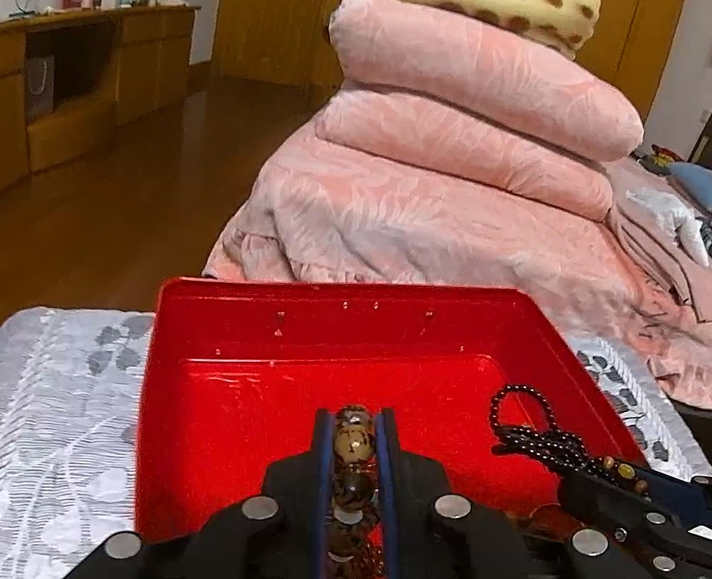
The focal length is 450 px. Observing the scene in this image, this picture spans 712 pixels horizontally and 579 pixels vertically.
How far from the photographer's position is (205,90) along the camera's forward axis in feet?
9.446

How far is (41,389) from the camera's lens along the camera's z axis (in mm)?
228

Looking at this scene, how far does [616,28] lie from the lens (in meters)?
2.456

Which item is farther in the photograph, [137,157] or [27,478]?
[137,157]

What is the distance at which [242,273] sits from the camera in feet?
2.481

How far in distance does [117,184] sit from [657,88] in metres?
3.598

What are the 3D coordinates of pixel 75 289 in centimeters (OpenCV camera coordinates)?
(-72.9, -0.5, 100.2)

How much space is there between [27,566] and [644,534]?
255 mm

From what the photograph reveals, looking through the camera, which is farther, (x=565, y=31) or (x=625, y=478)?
(x=565, y=31)

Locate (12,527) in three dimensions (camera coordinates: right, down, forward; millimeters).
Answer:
(-175, 119, 153)

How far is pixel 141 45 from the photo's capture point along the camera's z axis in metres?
1.791

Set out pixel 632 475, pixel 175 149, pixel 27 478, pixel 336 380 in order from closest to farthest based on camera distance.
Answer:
pixel 632 475, pixel 27 478, pixel 336 380, pixel 175 149

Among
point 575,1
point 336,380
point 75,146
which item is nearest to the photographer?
point 336,380

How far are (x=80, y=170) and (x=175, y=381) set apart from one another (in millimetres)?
1708

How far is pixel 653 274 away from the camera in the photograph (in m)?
0.734

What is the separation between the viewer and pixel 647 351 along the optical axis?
72.7 centimetres

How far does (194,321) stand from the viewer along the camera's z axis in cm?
26.2

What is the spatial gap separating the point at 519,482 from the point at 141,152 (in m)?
1.977

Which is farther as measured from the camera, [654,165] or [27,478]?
[654,165]

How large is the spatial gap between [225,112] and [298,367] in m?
2.536

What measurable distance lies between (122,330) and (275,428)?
133 millimetres

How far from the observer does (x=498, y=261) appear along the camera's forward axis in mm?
682

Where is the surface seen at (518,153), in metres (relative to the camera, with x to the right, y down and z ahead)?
(0.314, -0.265, 0.802)
